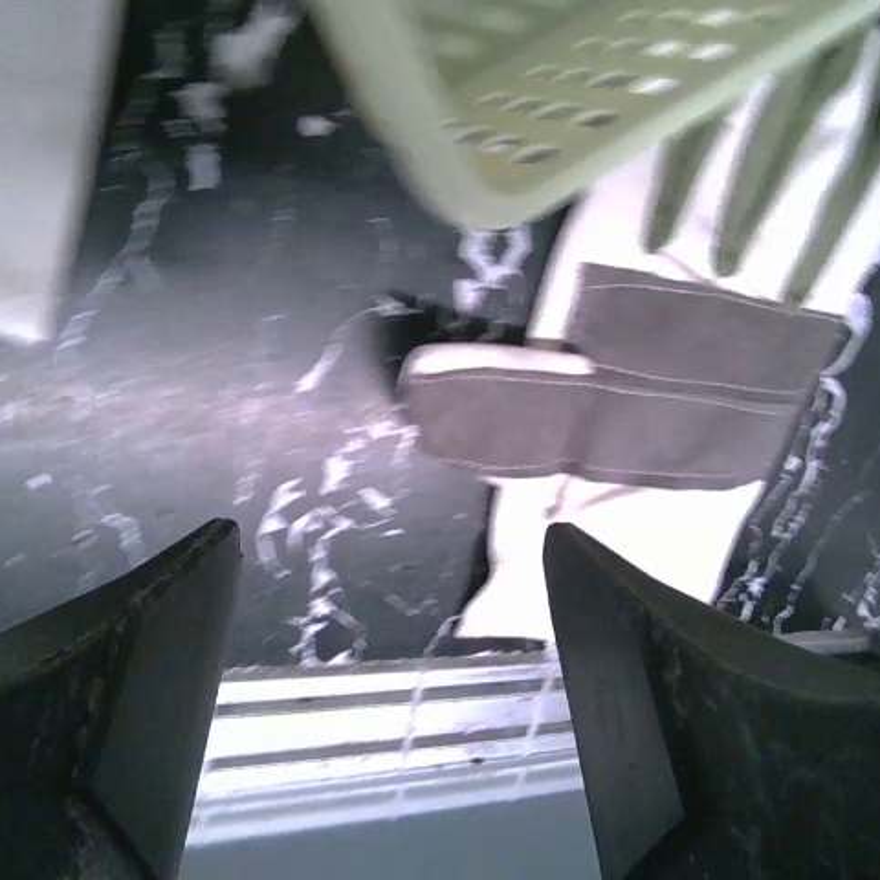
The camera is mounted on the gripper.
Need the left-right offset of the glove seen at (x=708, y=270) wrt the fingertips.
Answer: Right: 10.9 cm
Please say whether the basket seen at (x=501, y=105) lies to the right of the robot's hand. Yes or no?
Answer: Yes
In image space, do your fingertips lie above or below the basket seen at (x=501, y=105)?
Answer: Below
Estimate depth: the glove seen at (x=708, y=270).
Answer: About 25.0 cm
